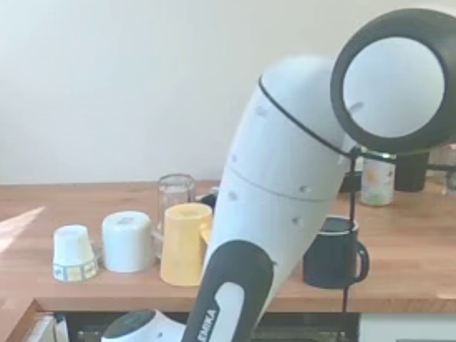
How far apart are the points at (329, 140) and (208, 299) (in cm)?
17.8
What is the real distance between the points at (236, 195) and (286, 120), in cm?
8.3
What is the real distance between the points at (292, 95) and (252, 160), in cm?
6.7
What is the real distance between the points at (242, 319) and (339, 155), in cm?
17.1
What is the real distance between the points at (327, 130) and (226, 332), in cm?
20.3
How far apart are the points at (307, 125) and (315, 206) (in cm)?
7.9
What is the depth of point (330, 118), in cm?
56.5
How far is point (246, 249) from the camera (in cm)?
59.6
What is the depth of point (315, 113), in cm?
56.3
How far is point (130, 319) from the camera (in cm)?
77.7
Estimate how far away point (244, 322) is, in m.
0.607
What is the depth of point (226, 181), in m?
0.628
